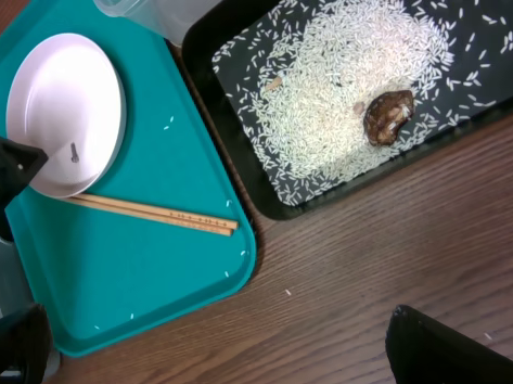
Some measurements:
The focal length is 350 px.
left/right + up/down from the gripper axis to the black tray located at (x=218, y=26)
left 0.1 cm, up 7.7 cm
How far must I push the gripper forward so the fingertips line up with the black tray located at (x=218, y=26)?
27.4 cm
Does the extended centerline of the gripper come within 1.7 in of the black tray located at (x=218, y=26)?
nope
